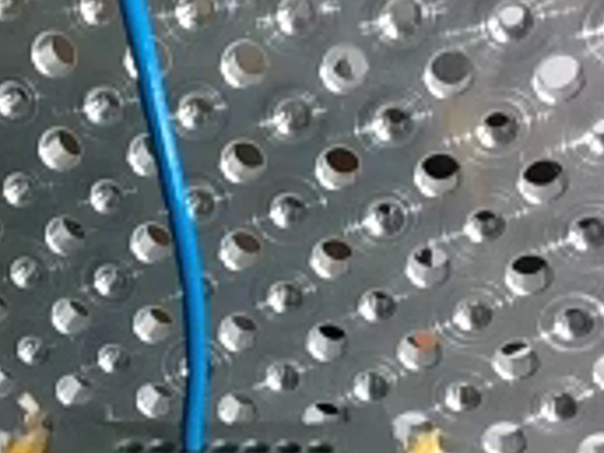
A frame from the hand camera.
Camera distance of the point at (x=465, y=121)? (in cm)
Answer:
Depth: 21.4cm.
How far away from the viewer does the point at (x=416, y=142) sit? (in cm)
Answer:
Estimated at 21.7cm.
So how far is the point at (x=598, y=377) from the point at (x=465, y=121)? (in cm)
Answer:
Around 6.3cm, point to point.
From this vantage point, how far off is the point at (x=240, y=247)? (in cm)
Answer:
Somewhere near 23.3cm.
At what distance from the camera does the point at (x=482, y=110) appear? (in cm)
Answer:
Close to 21.3cm.
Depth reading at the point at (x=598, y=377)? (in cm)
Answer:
About 23.0cm.
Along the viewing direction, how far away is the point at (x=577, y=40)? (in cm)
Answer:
I'd estimate 20.6cm.
